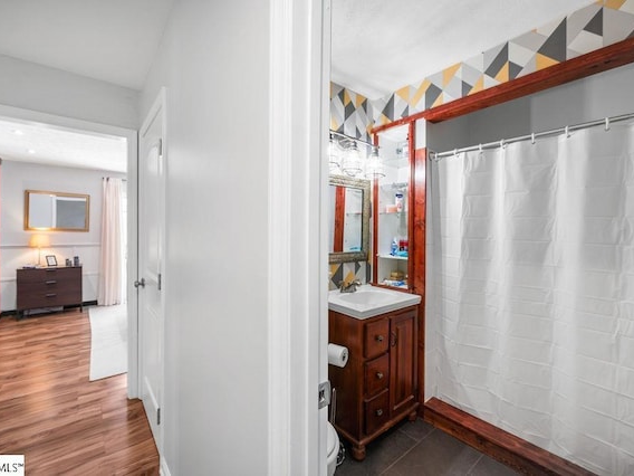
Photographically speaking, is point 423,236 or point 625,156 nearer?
point 625,156

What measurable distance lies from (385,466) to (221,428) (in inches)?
48.2

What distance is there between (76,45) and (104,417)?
2.44 meters

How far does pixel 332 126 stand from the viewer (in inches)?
89.0

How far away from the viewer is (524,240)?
181cm

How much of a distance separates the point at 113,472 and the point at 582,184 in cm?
296

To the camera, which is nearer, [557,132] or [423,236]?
[557,132]

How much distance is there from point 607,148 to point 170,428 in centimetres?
259

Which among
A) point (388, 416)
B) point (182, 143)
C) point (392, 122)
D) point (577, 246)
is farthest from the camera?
point (392, 122)

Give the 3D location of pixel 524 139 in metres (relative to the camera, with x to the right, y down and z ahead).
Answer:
(1.23, -0.59, 1.78)

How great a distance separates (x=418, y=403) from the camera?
7.00ft

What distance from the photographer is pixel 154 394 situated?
1894 mm

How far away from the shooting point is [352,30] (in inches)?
68.1

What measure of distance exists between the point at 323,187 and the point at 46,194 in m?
5.91

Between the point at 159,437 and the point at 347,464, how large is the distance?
110 centimetres

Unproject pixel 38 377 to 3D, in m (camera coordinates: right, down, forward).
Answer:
(-2.45, 1.22, 2.65)

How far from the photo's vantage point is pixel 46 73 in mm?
2012

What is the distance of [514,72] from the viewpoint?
177 cm

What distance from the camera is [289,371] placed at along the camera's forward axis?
0.65 metres

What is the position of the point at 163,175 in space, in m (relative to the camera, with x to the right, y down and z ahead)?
(-0.80, -0.32, 1.57)

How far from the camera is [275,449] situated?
2.23 ft

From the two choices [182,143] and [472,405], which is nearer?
[182,143]

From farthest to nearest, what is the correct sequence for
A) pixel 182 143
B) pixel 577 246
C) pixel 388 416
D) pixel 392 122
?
pixel 392 122 → pixel 388 416 → pixel 577 246 → pixel 182 143
